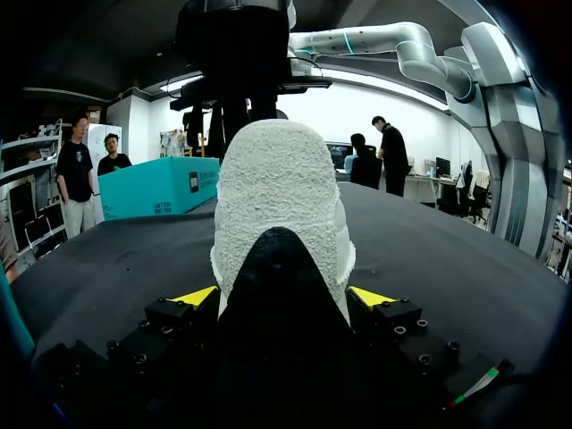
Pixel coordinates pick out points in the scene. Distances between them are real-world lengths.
Checking: how far is point (165, 221) from point (307, 148)? Roughly is fine. Best guess: 0.4 m.
Nearer to camera: point (432, 141), or point (307, 148)? Closer: point (307, 148)
Estimate depth: point (165, 221). Roughly is fine. About 0.3 m.
distance from camera to point (407, 139)? Roughly is fine. Estimated at 3.0 m.
Tell me whether point (334, 100) is closer to the camera than point (311, 175). no
What depth does the camera see point (334, 111) at? Roughly is fine. About 2.9 m from the camera.
